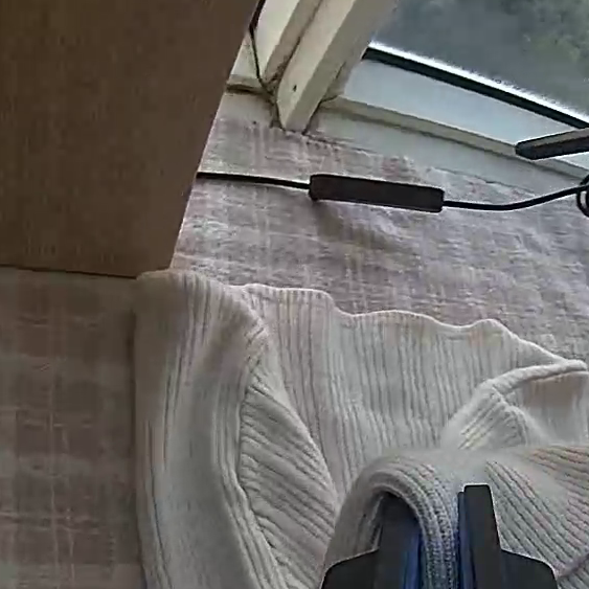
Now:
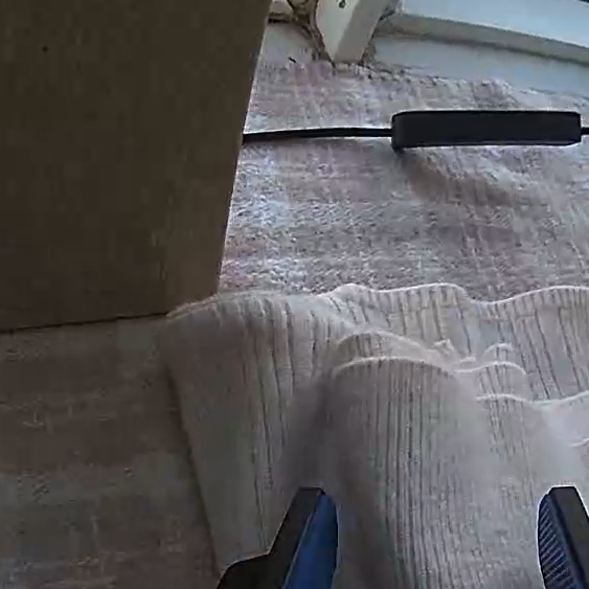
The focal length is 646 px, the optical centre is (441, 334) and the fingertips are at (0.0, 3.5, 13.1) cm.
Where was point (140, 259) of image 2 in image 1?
[118, 235]
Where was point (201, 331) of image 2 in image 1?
[158, 292]
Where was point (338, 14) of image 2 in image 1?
[291, 92]
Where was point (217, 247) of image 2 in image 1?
[173, 238]
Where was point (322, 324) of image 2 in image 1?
[232, 304]
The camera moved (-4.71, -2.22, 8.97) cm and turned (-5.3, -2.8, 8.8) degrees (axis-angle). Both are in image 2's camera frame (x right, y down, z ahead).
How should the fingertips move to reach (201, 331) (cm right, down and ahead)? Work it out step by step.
Match in image 1: (158, 292)
Lens distortion: noticeable, but triangulation still works here
Corrected for the turn = (158, 292) rotated by (5.3, 2.8, -8.8) degrees = (185, 274)
Disparity in y = 274 - 331 = -57 px
Pixels from centre = 274 - 334 = -60 px
Depth = (focal length * move down - pixels from centre * move ahead) / disparity = (646 * (-2.22) - (-60) * 8.97) / (-57) = (-1434.12 - (-538.2)) / (-57) = -895.92 / (-57) = 15.7 cm
Right of the camera ~ -6.1 cm
Down from the camera ~ -0.1 cm
Offset = (right, down, depth) - fingertips = (-6.1, -0.1, 15.7) - (0.0, 3.5, 13.1) = (-6.1, -3.6, 2.6) cm
Would closing now pinch that exact spot? no
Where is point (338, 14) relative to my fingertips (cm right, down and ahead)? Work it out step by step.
Match in image 1: (291, 92)
Lens distortion: too large to triangulate
Depth by eye ~ 22.9 cm
Right of the camera ~ -4.1 cm
Down from the camera ~ -12.6 cm
Offset = (right, down, depth) - fingertips = (-4.1, -12.6, 22.9) - (0.0, 3.5, 13.1) = (-4.1, -16.1, 9.8) cm
Would closing now pinch that exact spot? no
